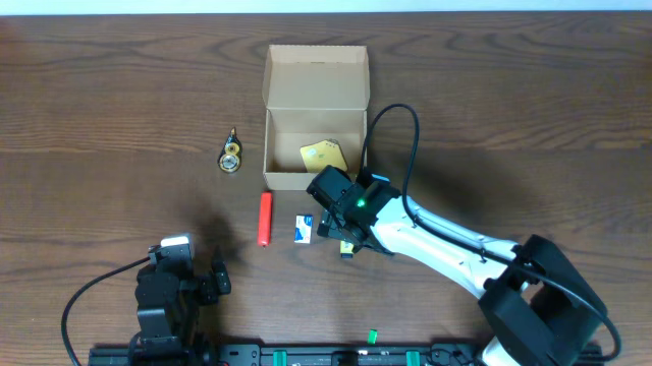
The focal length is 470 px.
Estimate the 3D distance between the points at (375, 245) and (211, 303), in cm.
30.5
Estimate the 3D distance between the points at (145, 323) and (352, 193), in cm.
32.4
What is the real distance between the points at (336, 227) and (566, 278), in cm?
39.8
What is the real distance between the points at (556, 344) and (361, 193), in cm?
31.5
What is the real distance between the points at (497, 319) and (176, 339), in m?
0.403
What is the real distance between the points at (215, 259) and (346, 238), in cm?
21.8
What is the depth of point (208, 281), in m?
0.726
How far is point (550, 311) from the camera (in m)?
0.459
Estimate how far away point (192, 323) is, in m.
0.671
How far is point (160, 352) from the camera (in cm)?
62.1
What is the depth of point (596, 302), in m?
0.455
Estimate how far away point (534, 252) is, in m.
0.444
